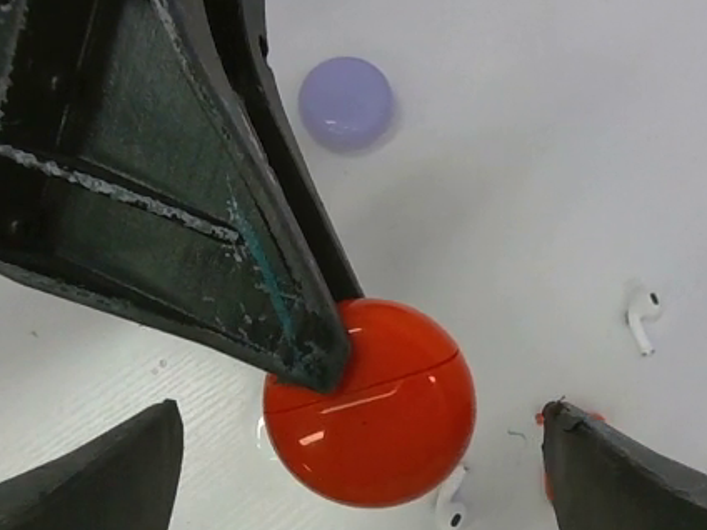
1. left or right to line up w/ the white earbud at (642, 307)? Format: JSON
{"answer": "right"}
2. fingertips to the white earbud at (642, 307), forward component along the approach axis only (cm)? Format: JSON
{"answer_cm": 13}
3. how far till the fingertips are even with the purple disc at (345, 97)
I need it in cm. Format: JSON
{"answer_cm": 23}
4. How far apart sideways are the gripper tips and the purple disc at (345, 97), and in what direction (cm)? Format: JSON Use signs: + is left.
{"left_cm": 1}
